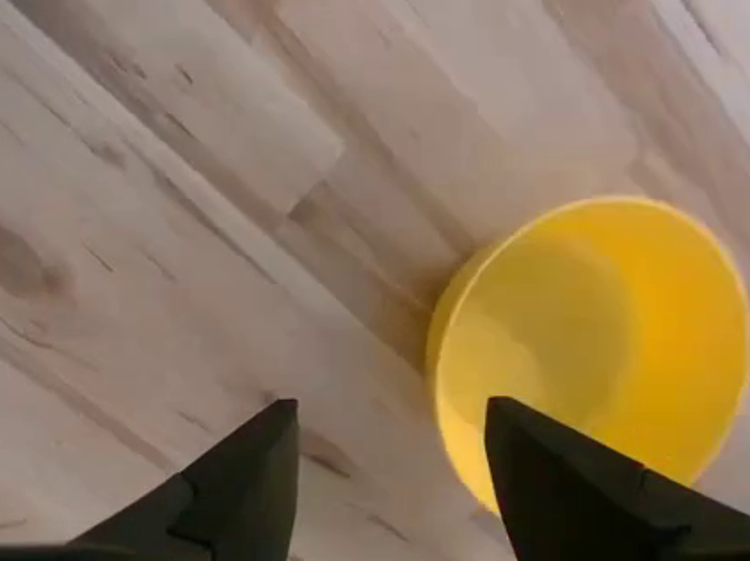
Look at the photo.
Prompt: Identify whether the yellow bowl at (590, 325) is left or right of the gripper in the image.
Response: right

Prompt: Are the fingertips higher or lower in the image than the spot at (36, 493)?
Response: higher

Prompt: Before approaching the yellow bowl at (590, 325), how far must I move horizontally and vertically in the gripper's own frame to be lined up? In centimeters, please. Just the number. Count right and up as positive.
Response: [9.3, -3.1]

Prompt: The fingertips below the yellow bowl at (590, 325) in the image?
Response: yes

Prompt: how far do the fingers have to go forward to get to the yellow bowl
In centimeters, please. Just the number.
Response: 13.1

